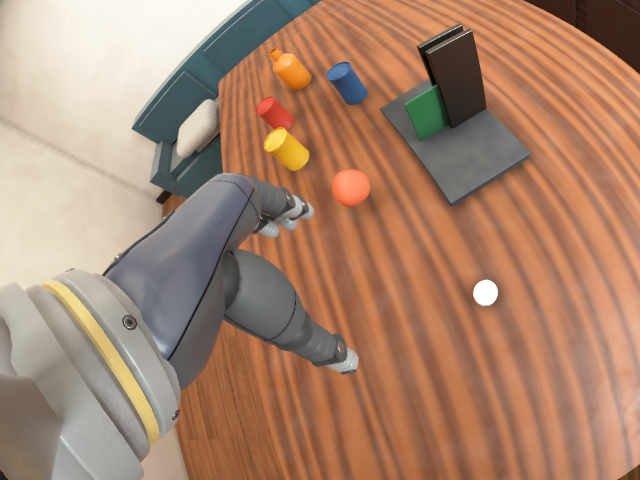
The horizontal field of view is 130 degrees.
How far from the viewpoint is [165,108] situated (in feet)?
5.587

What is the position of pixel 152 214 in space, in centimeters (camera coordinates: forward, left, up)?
(266.7, 180.8, 27.5)

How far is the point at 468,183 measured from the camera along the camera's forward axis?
1.243 ft

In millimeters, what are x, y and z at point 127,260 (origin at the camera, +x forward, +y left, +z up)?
(71, 58, -6)

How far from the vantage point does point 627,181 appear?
236 millimetres

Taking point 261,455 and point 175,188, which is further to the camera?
point 175,188

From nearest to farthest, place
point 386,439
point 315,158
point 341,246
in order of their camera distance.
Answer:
1. point 386,439
2. point 341,246
3. point 315,158

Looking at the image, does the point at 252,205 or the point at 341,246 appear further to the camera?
the point at 341,246

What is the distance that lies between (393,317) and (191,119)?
1855mm

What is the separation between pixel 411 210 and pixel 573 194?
10.53 inches

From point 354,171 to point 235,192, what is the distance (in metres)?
0.331

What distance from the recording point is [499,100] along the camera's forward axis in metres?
0.396

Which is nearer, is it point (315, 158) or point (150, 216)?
point (315, 158)

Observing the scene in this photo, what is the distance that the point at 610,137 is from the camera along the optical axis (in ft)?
0.858

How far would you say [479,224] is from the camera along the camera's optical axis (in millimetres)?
367

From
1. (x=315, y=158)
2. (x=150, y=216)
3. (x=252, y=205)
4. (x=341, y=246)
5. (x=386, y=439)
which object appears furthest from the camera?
(x=150, y=216)

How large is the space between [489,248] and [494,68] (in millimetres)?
378

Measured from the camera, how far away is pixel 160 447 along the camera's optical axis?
4.805ft

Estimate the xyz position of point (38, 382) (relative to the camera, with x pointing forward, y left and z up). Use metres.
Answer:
(0.027, 0.050, -0.026)

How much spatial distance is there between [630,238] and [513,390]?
10.86 inches

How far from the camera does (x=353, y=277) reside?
45.4cm

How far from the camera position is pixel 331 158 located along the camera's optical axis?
1.852ft

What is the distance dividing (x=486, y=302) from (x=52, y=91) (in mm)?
2990
